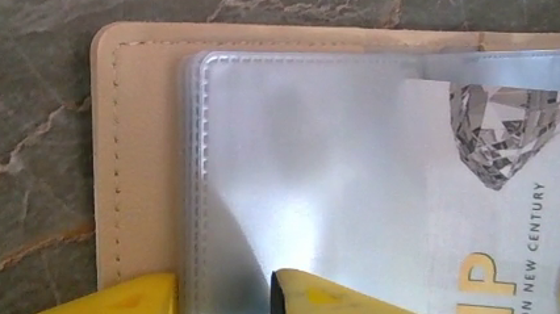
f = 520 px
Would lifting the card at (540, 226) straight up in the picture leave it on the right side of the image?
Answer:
Yes
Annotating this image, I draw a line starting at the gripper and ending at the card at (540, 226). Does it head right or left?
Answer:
Right
